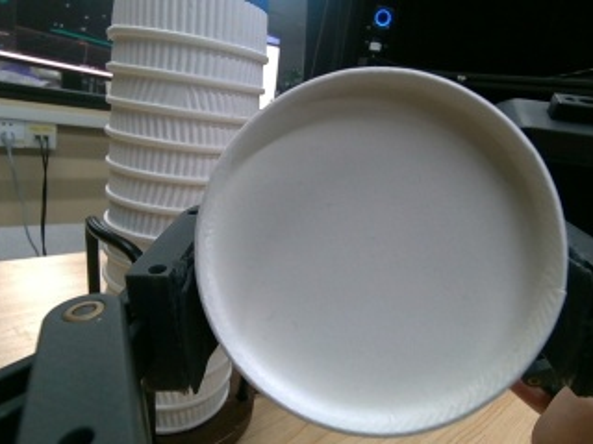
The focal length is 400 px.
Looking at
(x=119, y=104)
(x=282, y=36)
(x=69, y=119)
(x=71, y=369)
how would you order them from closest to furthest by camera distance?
(x=71, y=369), (x=119, y=104), (x=69, y=119), (x=282, y=36)

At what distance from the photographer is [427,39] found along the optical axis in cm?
131.6

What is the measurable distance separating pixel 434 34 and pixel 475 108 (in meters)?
1.427

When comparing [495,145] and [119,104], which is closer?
[495,145]

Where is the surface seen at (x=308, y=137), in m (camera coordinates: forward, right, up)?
(0.080, 0.003, 0.017)

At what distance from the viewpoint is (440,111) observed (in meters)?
0.077

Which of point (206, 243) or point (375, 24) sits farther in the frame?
point (375, 24)

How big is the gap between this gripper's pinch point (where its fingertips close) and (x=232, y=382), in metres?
0.205

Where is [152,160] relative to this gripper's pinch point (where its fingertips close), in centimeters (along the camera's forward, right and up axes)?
(7.9, -8.4, 3.6)

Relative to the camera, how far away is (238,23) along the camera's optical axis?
188mm

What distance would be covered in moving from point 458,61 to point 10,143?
143.3 centimetres

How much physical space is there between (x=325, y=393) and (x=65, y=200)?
159.0 cm

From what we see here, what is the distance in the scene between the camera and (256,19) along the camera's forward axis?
200mm

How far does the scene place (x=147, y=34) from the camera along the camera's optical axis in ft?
0.584

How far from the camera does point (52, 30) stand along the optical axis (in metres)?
1.567

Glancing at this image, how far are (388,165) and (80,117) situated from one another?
154.9 centimetres

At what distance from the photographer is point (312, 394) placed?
75 mm

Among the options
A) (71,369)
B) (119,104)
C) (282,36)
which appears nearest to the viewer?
(71,369)

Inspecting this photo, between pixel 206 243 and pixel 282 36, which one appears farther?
pixel 282 36

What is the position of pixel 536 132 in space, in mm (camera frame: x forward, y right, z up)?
(104, 65, 24)

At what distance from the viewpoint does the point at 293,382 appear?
7.6 cm

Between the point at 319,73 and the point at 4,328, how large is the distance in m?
1.465

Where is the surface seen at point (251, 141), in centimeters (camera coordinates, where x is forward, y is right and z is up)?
(7.9, -0.9, 1.6)

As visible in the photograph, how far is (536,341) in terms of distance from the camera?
0.228 feet

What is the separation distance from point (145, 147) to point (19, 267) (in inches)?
12.71

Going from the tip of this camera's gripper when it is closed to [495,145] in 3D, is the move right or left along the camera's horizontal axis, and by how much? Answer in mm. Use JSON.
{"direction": "right", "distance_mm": 22}

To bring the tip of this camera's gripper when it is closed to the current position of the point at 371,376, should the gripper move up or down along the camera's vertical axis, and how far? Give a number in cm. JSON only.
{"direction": "down", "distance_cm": 2.2}
